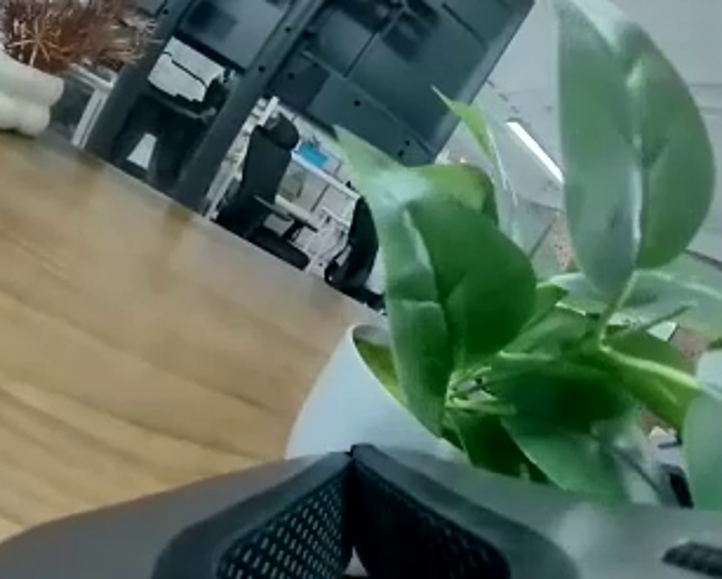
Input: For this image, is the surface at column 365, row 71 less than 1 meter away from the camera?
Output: yes
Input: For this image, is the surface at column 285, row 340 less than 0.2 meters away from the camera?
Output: no
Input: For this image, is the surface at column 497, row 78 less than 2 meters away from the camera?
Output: no
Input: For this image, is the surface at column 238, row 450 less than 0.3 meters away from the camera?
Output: yes
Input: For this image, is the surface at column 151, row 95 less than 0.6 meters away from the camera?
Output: no
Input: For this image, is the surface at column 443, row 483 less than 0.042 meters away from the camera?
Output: no
